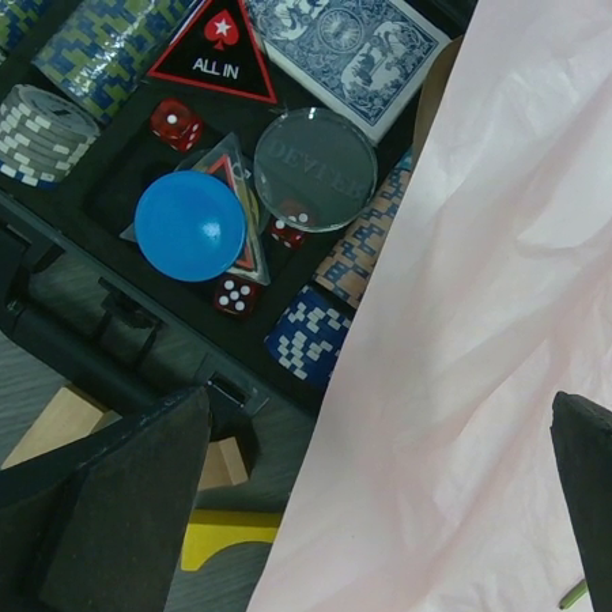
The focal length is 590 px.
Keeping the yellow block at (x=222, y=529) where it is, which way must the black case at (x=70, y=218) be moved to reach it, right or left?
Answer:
right
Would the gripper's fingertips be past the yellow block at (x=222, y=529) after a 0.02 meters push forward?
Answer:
no
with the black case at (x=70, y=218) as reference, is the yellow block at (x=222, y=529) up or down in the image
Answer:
down
